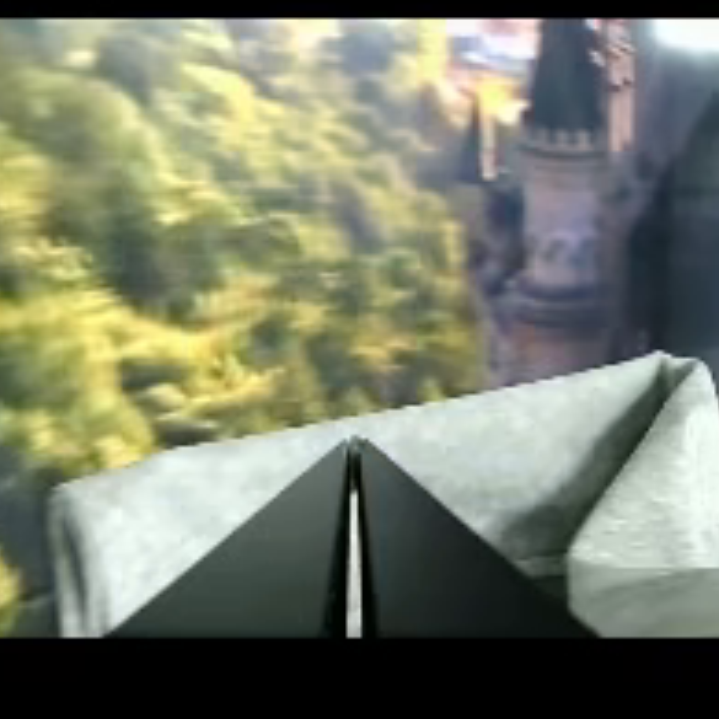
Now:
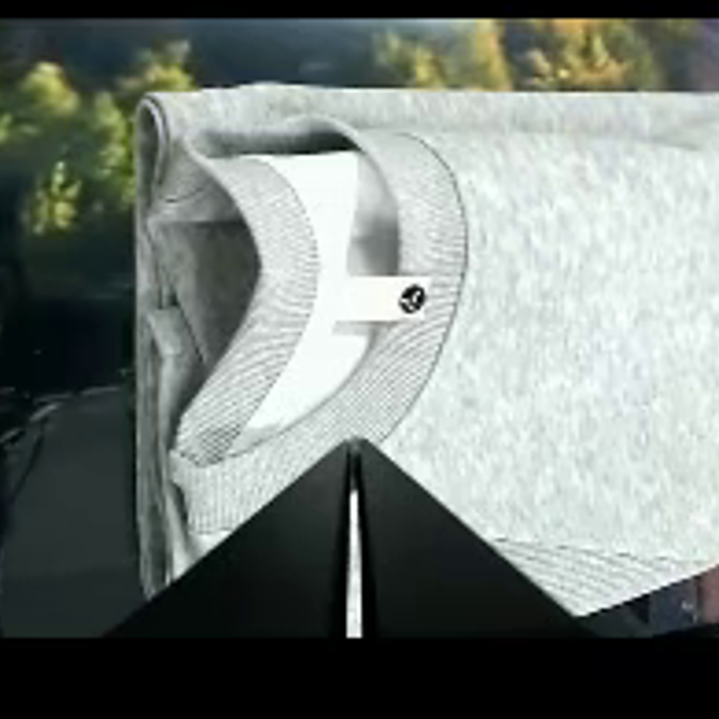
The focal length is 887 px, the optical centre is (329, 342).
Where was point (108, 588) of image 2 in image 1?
out of view
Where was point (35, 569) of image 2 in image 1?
out of view
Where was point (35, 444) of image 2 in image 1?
out of view
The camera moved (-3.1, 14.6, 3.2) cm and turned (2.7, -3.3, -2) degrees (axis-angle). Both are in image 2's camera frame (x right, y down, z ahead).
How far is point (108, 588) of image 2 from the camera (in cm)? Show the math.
Match in image 1: out of view, so can't triangulate
Estimated depth: about 30.0 cm
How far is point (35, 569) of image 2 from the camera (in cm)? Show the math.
Match in image 1: out of view, so can't triangulate
Estimated depth: about 29.0 cm
